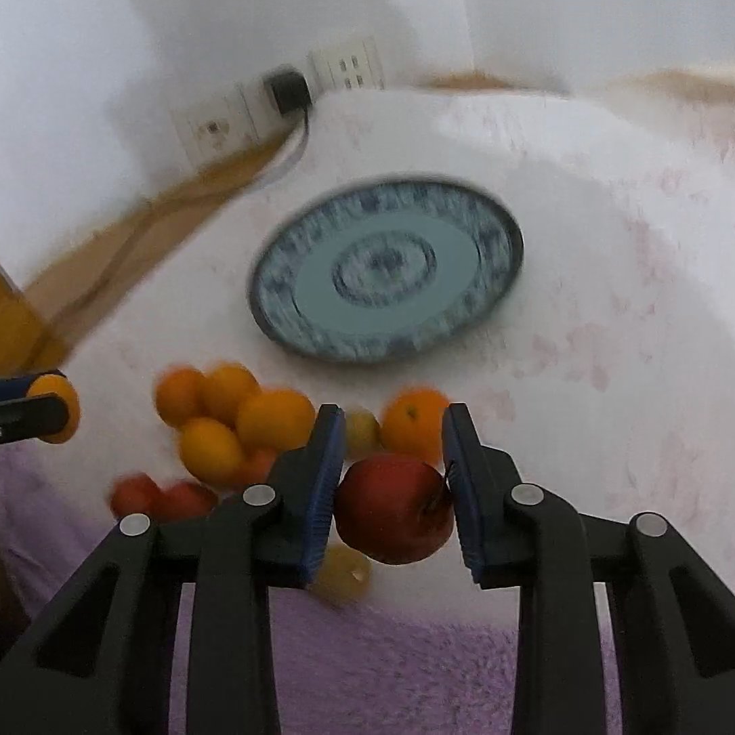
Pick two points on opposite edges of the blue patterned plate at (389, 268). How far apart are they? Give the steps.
Real size ~ 17.4 cm
Opposite edges: (248, 299), (522, 243)
Apparent size = sqrt((522 - 248)**2 + (299 - 243)**2) = 280 px
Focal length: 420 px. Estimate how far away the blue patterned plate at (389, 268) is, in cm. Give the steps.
Depth = focal length * real size / apparent size = 420 * 17.4 / 280 = 26.1 cm
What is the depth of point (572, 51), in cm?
36.5
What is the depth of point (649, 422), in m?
0.167
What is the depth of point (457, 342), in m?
0.223
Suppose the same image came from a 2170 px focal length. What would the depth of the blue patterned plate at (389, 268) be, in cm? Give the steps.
Depth = focal length * real size / apparent size = 2170 * 17.4 / 280 = 134.8 cm
